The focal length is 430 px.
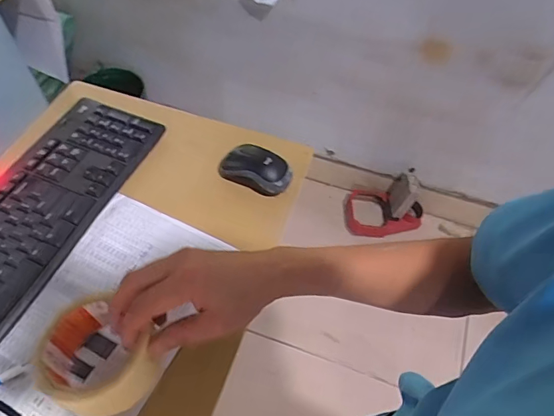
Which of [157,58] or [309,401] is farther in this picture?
[157,58]

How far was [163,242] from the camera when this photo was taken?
509 mm

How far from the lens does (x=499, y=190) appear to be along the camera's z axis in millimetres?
1670

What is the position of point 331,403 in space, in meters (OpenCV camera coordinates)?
(0.189, 0.679, 1.491)

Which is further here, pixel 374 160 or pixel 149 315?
pixel 374 160

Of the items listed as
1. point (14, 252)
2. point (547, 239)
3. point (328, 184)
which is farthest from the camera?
point (328, 184)

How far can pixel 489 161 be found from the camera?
156.9cm

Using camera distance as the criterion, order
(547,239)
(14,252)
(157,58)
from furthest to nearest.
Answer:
(157,58), (14,252), (547,239)

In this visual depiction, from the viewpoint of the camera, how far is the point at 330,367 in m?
1.512

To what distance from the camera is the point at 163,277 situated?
35.4cm

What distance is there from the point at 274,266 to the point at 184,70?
1456 mm

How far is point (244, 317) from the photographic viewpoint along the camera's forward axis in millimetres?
379

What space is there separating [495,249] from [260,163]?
0.285 metres

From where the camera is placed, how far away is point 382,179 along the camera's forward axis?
6.048ft

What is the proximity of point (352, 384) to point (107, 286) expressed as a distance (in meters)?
1.237

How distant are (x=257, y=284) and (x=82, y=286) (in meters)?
0.222

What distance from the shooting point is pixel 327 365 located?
151.2 centimetres

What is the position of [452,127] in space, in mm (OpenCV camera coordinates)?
(603, -277, 1470)

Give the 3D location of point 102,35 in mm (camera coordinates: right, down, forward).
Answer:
(-670, -662, 1644)

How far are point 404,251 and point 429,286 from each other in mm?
47

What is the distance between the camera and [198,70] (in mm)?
1670

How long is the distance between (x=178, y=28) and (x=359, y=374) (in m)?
1.373
